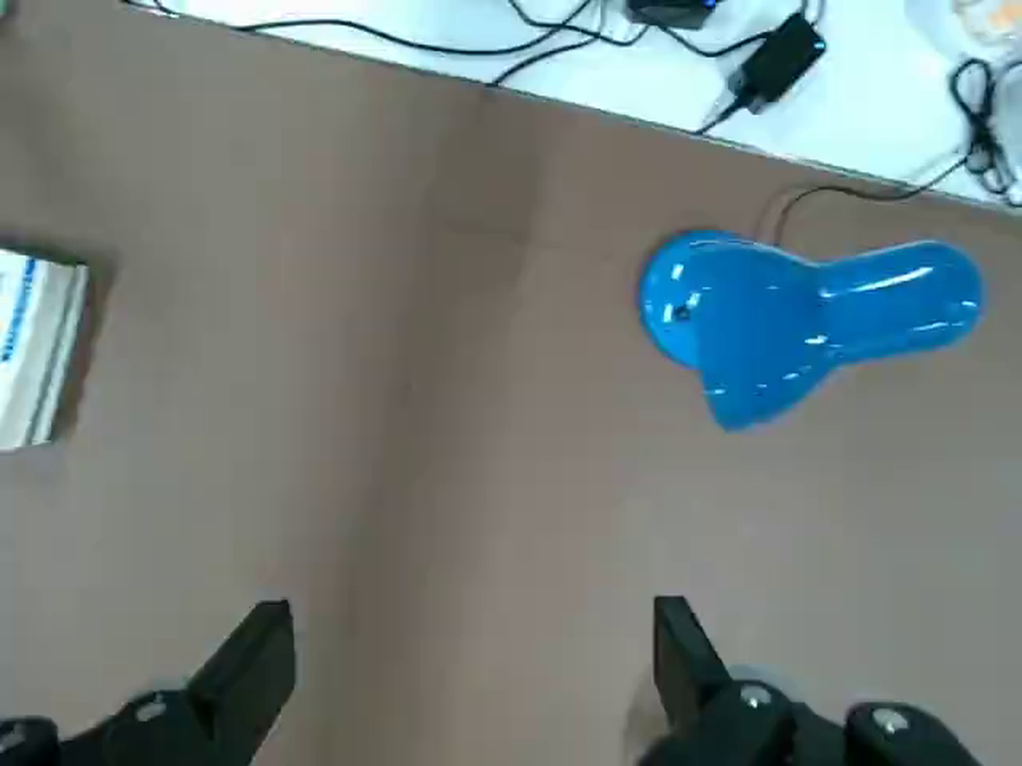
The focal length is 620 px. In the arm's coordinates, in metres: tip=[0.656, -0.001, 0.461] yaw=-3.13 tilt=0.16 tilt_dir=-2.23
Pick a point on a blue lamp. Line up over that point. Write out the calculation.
Blue lamp: pixel (799, 321)
Where the gripper would land: (460, 446)
Gap right in the picture ≈ 0.163 m
Gap up in the picture ≈ 0.086 m
Picture right, in the arm's axes = (cos(yaw), sin(yaw)) = (cos(-3.13), sin(-3.13)) = (-1.000, -0.012)
Picture up, in the arm's axes = (-sin(yaw), cos(yaw)) = (0.012, -1.000)
Move = gap right × picture right + gap up × picture up = 0.163 × (-1.000, -0.012) + 0.086 × (0.012, -1.000) = (-0.162, -0.088) m
Target = tip + move = (0.656, -0.001) + (-0.162, -0.088) = (0.494, -0.089) m
Distance to move = √((-0.162)² + (-0.088)²) = 0.184 m
Lined up before the move (within 0.02 m)? 0.184 ≥ 0.02, so no
